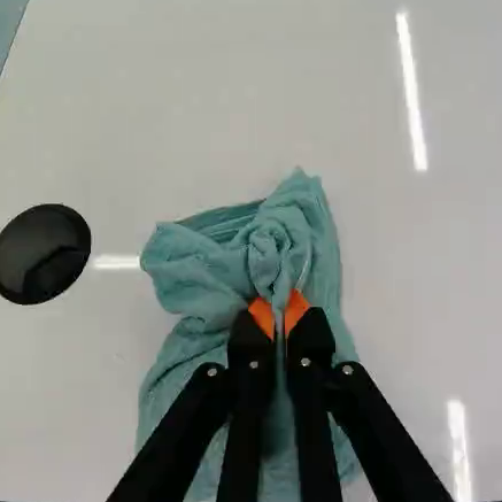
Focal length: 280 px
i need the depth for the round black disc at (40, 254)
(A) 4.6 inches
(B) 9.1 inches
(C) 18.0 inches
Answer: (B) 9.1 inches
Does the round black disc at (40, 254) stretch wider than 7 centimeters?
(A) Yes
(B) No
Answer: (A) Yes
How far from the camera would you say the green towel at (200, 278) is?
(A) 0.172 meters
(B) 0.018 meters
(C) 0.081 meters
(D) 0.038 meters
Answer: (A) 0.172 meters
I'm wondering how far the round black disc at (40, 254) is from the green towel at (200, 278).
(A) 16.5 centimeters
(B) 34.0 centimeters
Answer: (A) 16.5 centimeters
